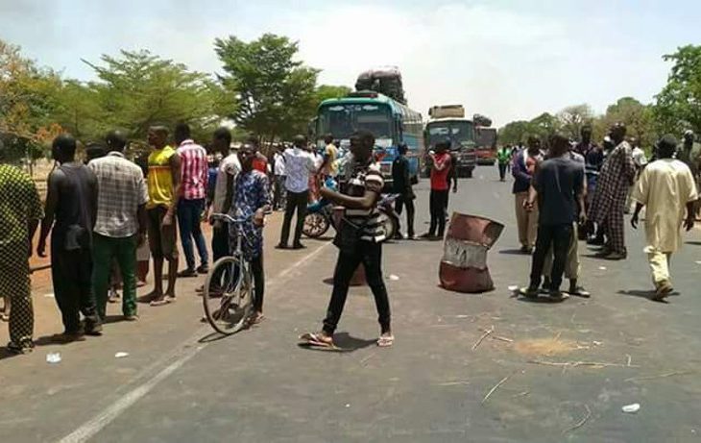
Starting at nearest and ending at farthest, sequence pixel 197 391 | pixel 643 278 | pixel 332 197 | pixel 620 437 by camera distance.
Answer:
pixel 620 437, pixel 197 391, pixel 332 197, pixel 643 278

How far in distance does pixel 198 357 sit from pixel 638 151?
14.6 m

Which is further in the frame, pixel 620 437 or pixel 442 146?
pixel 442 146

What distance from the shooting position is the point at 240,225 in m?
7.25

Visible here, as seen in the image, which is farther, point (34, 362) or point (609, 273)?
point (609, 273)

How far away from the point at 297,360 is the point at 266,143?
5029cm

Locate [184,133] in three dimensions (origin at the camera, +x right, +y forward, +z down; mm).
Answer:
(-2035, 9344, -1085)

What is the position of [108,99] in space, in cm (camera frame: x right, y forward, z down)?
(-1169, 3669, -588)

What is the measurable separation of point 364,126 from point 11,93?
14056mm

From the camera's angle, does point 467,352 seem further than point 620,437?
Yes

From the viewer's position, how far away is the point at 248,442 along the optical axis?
4.39 meters

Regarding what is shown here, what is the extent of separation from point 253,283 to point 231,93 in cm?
4105

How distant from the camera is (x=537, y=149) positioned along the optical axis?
12.4 m

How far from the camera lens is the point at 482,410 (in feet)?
16.2

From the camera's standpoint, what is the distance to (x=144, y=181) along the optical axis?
7.57m

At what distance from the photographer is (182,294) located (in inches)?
354

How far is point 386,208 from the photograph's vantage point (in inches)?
493

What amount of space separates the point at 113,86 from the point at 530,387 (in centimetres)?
3539

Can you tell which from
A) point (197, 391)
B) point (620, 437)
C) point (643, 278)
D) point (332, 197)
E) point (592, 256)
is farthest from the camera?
point (592, 256)

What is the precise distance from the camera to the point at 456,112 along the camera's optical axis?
41938mm

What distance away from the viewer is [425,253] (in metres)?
12.3

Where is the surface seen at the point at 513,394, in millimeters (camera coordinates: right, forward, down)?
(1132, 5289, 1202)

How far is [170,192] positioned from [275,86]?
49.3m
